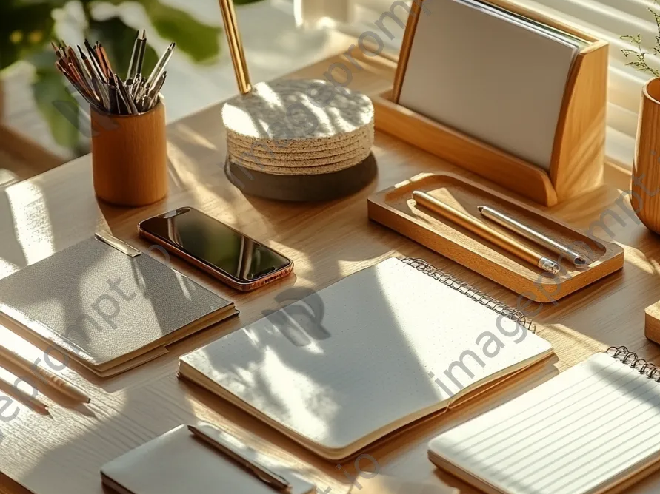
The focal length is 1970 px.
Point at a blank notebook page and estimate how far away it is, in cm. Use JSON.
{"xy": [361, 355], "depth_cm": 154.7}
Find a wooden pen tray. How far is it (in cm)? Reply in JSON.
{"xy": [481, 251], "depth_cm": 167.7}
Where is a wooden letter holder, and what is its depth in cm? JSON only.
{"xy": [495, 160], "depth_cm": 179.0}
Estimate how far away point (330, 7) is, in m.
2.145
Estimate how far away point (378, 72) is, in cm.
201.4
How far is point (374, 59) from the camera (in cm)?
203.9
